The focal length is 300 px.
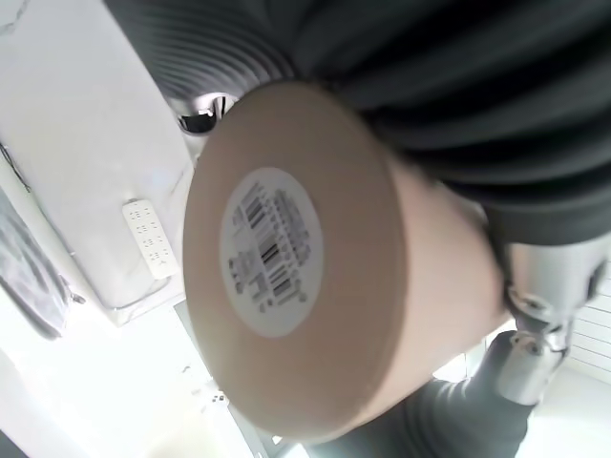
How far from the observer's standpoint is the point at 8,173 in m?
0.579

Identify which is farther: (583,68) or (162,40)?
(162,40)

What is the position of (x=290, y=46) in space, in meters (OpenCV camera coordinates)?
(-0.004, -0.041, 0.061)

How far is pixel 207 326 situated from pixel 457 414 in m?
0.111

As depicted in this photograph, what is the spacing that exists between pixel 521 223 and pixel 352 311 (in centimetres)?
4.1

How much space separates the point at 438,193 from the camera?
63 millimetres

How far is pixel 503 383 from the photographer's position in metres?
0.118

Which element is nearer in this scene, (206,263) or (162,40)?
(162,40)

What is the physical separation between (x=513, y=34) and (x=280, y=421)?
88 millimetres

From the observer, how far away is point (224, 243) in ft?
0.284

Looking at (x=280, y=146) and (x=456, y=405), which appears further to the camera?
(x=456, y=405)

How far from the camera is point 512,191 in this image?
57 millimetres

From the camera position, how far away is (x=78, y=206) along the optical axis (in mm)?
709

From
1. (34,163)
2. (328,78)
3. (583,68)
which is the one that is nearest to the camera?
(583,68)

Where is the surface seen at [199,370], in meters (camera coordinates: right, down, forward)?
(-0.335, 0.376, 0.893)

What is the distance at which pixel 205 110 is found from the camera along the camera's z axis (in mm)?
93

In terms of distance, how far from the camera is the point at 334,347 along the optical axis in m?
0.064

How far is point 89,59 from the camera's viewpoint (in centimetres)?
67.1

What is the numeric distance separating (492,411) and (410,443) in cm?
3.7

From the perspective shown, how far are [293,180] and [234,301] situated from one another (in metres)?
0.039

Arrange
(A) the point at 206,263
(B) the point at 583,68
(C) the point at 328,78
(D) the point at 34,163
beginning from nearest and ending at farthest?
(B) the point at 583,68 → (C) the point at 328,78 → (A) the point at 206,263 → (D) the point at 34,163

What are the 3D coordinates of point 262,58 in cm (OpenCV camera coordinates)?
(-1.2, -4.5, 7.1)

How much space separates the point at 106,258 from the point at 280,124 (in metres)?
0.861
